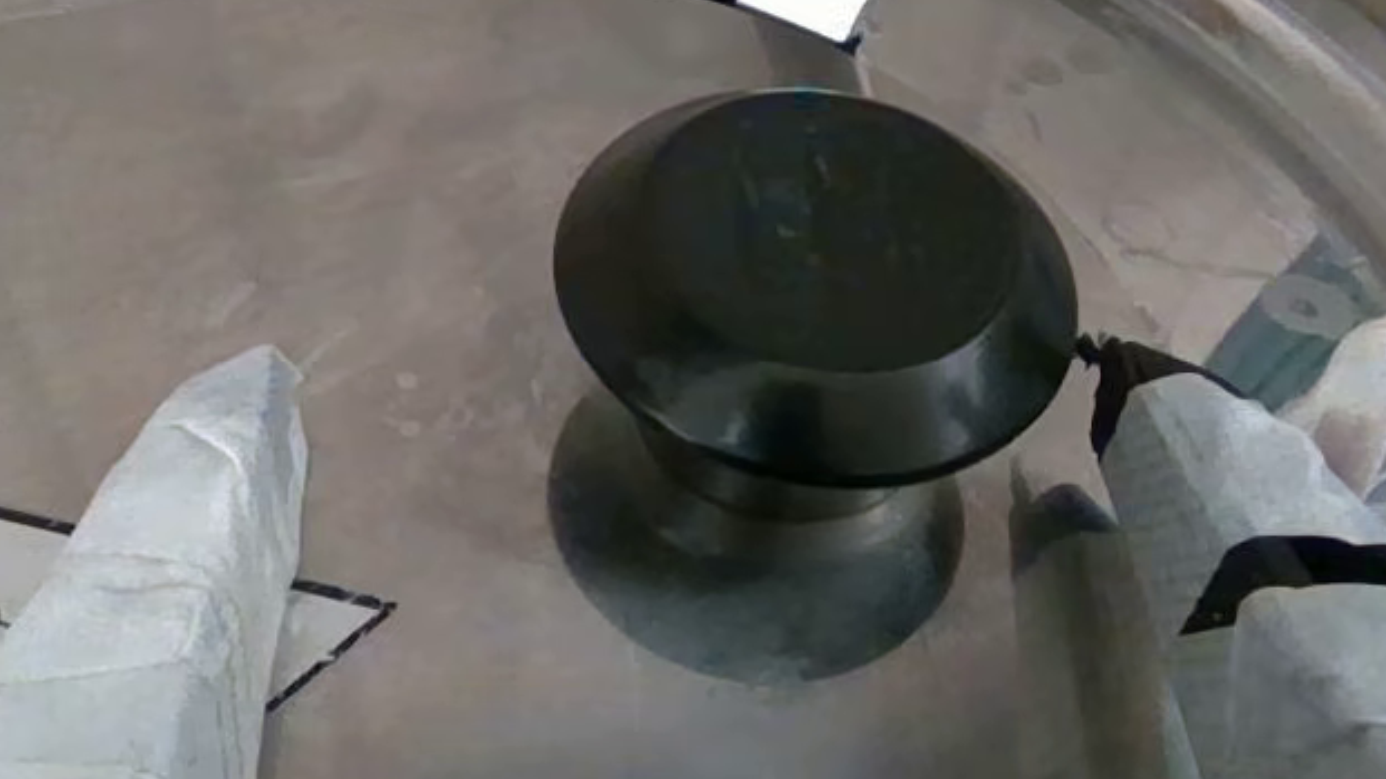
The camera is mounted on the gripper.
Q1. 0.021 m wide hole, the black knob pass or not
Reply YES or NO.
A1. NO

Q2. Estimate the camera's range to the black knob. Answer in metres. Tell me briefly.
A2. In camera coordinates, the black knob has a depth of 0.114 m.

